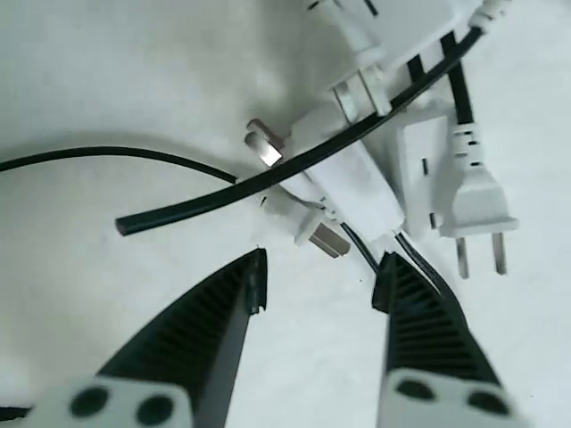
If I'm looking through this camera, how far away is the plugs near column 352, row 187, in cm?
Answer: 14.8 centimetres
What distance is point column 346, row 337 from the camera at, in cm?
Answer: 20.9 centimetres
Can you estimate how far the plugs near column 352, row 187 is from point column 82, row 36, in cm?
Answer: 11.5 centimetres
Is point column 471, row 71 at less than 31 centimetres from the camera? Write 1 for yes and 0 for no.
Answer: 1
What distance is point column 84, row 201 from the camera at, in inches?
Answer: 7.0 inches
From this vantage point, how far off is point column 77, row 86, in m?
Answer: 0.158 metres
